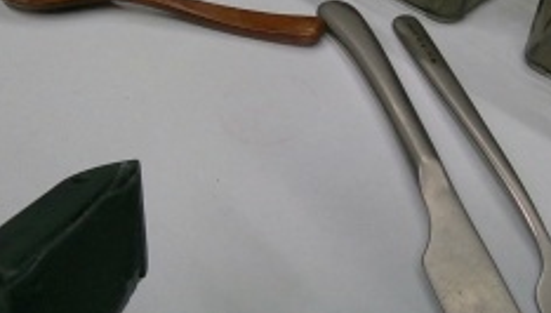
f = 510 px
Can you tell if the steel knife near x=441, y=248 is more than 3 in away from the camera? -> Yes
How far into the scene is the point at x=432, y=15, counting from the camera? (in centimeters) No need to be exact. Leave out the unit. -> 23
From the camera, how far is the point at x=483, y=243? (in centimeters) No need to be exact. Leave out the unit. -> 15
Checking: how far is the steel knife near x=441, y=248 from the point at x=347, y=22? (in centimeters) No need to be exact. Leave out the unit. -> 11
